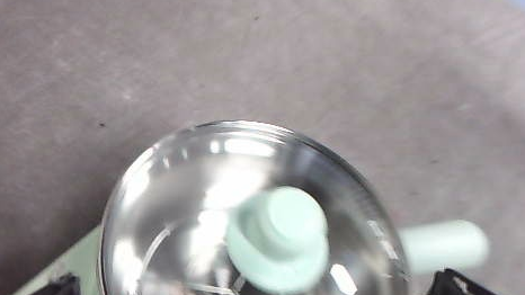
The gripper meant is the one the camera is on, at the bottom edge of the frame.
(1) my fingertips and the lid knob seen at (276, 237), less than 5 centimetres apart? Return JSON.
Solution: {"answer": false}
